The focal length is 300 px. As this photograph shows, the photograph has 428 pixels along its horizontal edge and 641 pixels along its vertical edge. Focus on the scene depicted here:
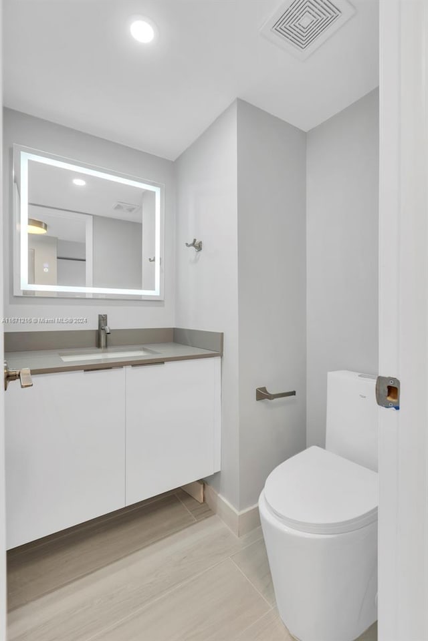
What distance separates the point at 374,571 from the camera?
105 cm

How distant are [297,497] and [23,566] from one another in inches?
50.6

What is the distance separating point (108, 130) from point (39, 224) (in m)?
0.71

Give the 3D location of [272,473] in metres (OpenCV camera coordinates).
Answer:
(0.24, 0.64, 1.26)

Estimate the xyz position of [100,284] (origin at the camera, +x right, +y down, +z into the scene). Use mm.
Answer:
(-736, -237, 1957)

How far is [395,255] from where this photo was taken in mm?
605

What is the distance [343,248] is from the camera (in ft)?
5.50

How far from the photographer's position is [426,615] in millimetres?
571

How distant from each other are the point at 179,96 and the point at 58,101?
643 mm

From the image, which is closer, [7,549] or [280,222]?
[7,549]

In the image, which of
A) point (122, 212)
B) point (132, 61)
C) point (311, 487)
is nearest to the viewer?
point (311, 487)

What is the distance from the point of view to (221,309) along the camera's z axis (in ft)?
5.56

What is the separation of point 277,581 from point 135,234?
201cm

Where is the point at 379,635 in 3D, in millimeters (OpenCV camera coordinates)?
(353, 673, 643)

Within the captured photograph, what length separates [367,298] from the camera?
5.12ft

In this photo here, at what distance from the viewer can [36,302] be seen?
174 cm

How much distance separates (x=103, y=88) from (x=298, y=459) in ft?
6.60

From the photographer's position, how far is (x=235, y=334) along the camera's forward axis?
1.59 meters

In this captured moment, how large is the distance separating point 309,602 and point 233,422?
763mm

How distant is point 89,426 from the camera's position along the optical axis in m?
1.35

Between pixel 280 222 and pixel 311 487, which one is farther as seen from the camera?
pixel 280 222

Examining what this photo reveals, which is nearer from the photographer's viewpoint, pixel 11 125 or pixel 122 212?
pixel 11 125

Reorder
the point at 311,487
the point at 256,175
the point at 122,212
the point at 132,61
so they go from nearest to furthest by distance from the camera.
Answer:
the point at 311,487 → the point at 132,61 → the point at 256,175 → the point at 122,212
